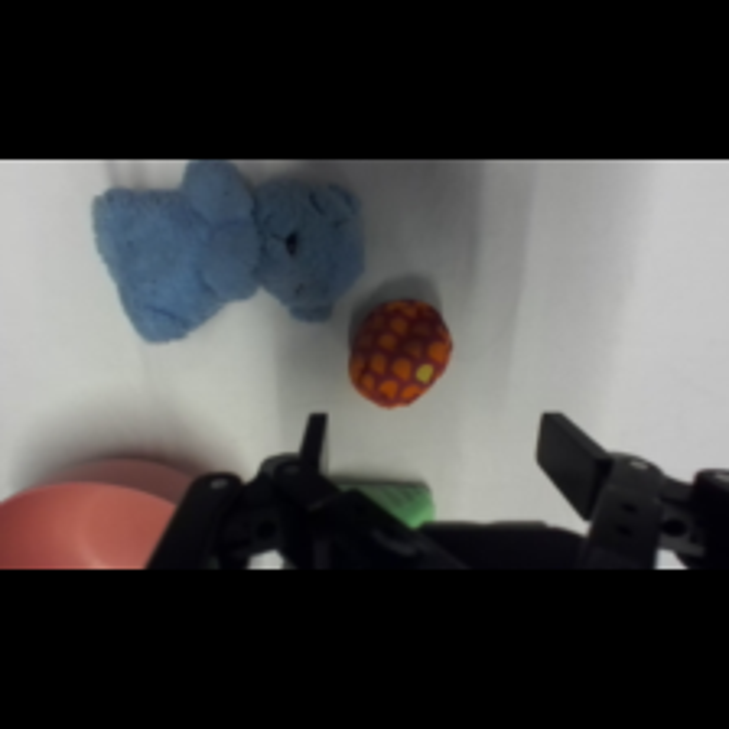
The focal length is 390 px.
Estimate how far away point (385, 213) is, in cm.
24.1
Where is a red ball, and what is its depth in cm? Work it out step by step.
Position in the image: (401, 353)
Endpoints: (400, 301), (400, 405)
Size in the image = 405 - 301 = 104 px
Actual size: about 6.1 cm
Depth = focal length * actual size / size in the image = 390 * 6.1 / 104 = 22.9 cm
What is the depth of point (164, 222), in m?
0.195
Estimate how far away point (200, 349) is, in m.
0.259
